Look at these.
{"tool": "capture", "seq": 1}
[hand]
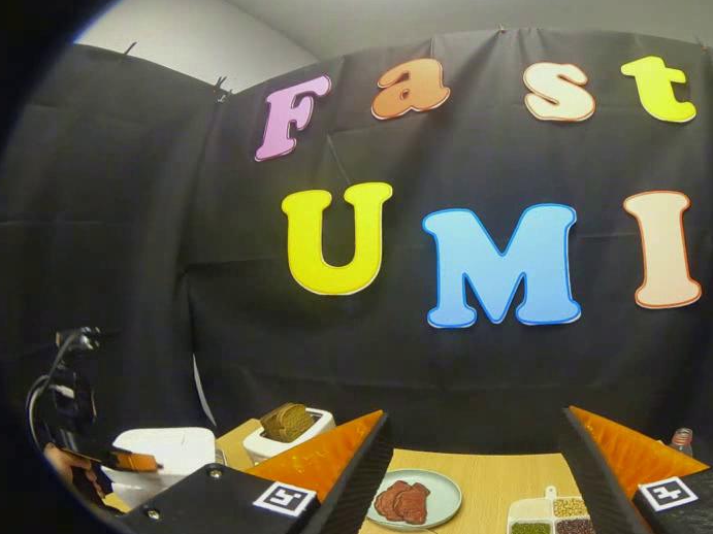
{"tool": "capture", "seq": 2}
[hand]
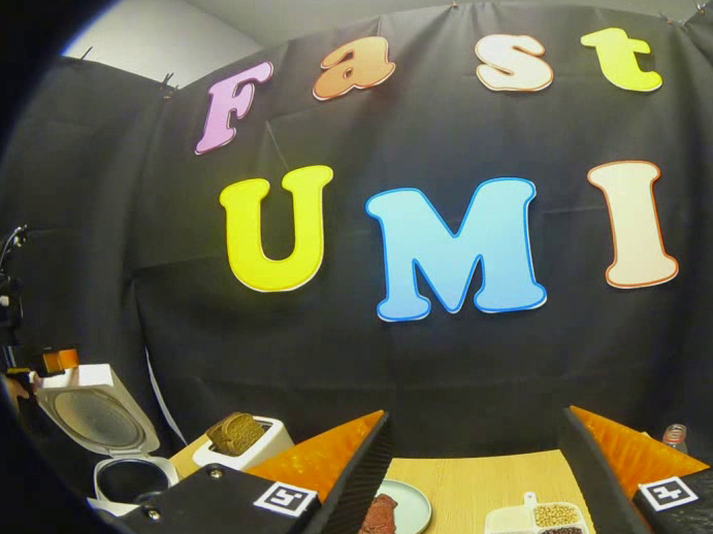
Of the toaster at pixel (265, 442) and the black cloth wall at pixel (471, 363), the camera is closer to the toaster.
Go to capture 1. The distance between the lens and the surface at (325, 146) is 91 centimetres.
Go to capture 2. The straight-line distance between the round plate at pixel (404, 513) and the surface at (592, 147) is 92 centimetres.
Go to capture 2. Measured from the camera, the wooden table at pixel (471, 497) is 44 centimetres away.
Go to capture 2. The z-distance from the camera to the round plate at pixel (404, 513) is 43 centimetres.
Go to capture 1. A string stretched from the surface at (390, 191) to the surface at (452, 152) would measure 19 centimetres.
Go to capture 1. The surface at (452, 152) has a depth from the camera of 75 centimetres.
